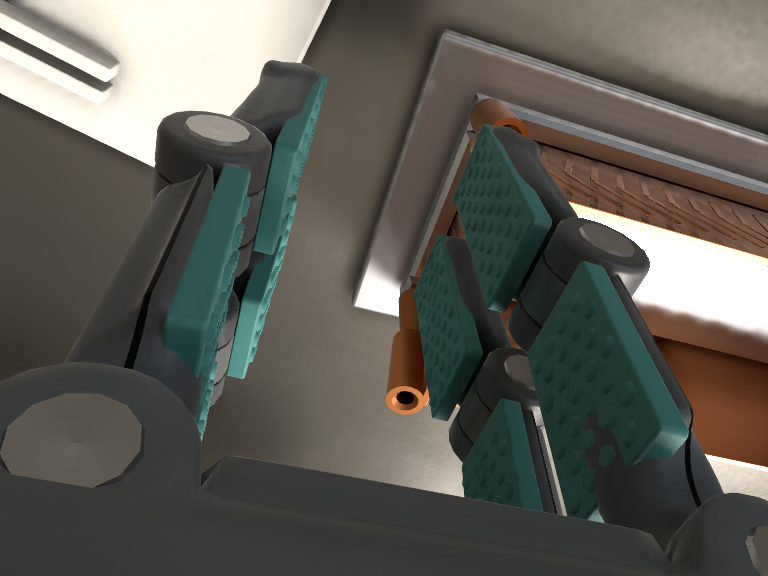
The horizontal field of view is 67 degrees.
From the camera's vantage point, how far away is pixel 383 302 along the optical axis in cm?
30.2

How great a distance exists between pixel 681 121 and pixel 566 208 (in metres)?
0.183

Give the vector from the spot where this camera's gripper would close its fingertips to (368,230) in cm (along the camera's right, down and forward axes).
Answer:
(-0.6, -1.6, 16.1)

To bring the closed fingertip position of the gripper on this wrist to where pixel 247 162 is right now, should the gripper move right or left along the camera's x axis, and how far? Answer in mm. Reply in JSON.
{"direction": "left", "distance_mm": 17}

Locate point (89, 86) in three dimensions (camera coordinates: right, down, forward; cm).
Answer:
(-11.5, -7.8, 22.7)

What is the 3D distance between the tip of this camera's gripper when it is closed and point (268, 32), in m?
0.139

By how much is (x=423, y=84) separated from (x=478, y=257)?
149 millimetres

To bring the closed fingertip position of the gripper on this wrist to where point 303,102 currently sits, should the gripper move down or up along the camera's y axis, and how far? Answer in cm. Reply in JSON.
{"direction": "up", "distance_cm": 2.2}

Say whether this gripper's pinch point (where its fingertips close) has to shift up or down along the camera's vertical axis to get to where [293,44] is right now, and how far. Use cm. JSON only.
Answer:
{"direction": "up", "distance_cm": 8.4}

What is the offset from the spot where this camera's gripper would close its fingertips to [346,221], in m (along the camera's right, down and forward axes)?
(-0.016, -0.020, 0.158)

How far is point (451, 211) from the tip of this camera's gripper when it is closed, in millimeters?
137

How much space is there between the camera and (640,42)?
0.791 feet

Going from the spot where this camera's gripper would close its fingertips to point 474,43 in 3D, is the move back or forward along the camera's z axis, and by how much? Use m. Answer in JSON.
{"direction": "forward", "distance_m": 0.102}

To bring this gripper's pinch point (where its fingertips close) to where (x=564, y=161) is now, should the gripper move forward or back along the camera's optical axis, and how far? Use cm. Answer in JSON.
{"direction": "forward", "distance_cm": 10.1}

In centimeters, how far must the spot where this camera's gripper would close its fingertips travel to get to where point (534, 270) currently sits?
4.1

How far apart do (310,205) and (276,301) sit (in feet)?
0.201

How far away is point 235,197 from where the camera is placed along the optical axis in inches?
2.81

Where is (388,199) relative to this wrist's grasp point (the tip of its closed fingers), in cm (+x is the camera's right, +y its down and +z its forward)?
(0.4, -2.8, 14.0)

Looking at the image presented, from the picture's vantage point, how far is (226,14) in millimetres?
224

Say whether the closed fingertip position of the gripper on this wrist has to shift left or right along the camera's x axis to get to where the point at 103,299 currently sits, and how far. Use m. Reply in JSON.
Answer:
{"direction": "left", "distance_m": 0.026}
